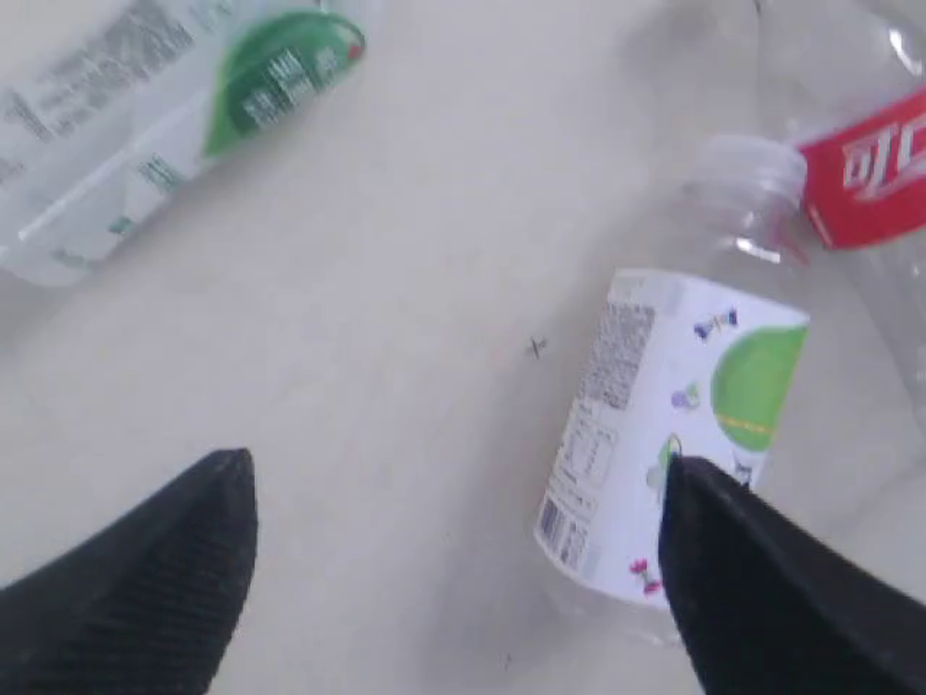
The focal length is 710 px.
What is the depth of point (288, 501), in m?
0.28
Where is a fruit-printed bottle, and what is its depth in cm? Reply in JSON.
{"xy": [680, 420], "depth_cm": 23.5}
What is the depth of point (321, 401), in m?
0.28
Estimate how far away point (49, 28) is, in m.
0.26
